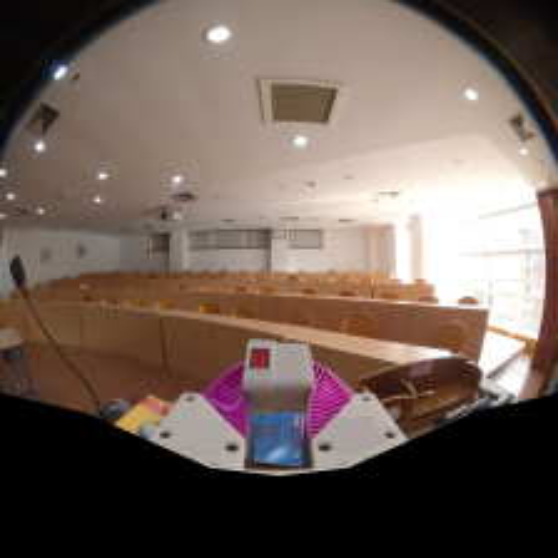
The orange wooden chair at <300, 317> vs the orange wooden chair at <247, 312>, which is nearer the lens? The orange wooden chair at <300, 317>
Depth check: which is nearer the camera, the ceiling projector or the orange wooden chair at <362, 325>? The orange wooden chair
